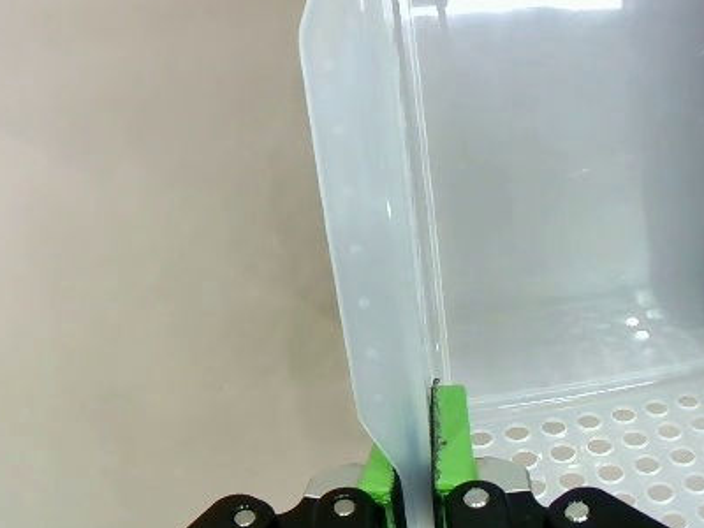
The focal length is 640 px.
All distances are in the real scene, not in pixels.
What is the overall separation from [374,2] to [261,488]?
19.5 cm

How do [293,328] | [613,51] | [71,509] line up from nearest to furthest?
[613,51] → [293,328] → [71,509]

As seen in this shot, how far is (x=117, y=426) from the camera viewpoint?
0.774 feet

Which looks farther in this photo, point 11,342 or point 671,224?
point 11,342

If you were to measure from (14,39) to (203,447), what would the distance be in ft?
0.533

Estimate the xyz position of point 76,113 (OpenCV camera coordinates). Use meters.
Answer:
(-0.090, -0.048, 0.190)

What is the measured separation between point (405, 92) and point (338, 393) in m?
0.105

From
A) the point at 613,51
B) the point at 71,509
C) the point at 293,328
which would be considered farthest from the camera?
the point at 71,509

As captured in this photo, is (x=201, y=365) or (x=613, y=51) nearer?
(x=613, y=51)

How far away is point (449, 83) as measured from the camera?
182mm

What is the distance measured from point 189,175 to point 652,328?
0.549 feet

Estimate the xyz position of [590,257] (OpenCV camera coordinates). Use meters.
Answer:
(0.079, -0.002, 0.202)

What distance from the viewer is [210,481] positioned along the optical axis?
242 mm

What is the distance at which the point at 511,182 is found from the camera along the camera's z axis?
0.193m

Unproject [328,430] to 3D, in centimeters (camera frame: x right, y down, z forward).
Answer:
(-0.9, 6.0, 22.7)

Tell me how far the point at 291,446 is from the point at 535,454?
3.50 inches

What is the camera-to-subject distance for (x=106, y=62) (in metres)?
0.184

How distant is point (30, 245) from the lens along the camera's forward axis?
21.0 centimetres

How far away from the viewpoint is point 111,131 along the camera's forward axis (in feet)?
0.630

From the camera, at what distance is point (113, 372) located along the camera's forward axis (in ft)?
0.742

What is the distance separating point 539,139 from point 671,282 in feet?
0.239

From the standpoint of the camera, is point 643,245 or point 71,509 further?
point 71,509

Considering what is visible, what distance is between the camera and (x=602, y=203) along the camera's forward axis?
19.5 cm
